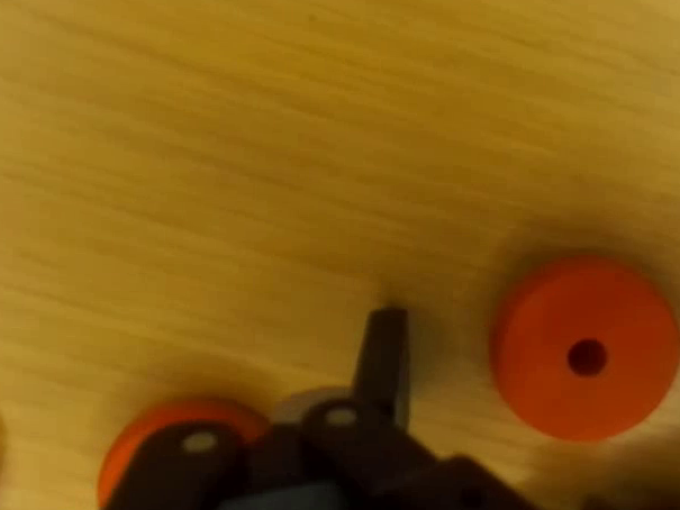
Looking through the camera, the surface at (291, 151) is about 15.4 cm away.
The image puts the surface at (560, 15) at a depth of 14.3 cm.
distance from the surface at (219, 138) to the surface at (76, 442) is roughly 6.8 cm
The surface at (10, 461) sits 17.6 cm from the camera.
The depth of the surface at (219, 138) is 15.4 cm.
